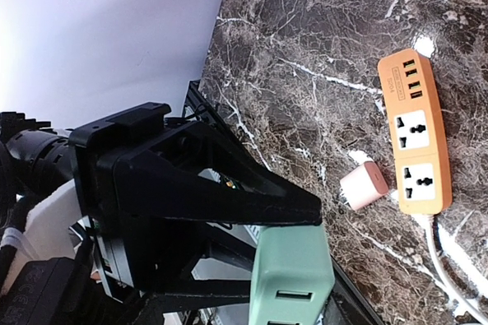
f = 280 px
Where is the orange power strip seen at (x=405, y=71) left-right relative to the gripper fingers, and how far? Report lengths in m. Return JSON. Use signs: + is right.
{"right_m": 0.154}

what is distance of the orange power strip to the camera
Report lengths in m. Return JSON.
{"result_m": 0.230}

